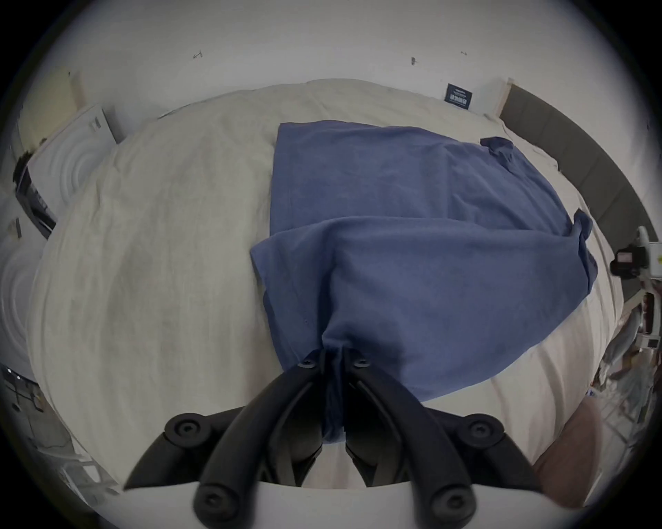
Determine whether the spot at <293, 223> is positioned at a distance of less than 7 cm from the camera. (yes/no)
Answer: no
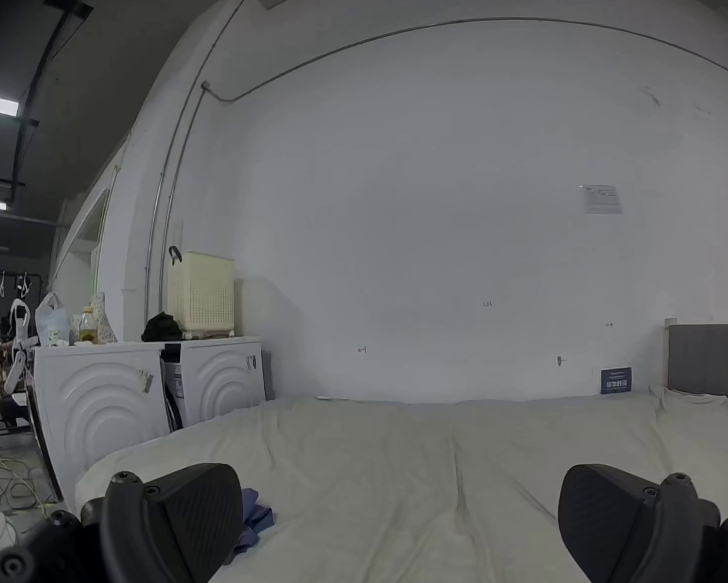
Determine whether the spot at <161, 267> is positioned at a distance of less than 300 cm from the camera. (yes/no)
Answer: yes
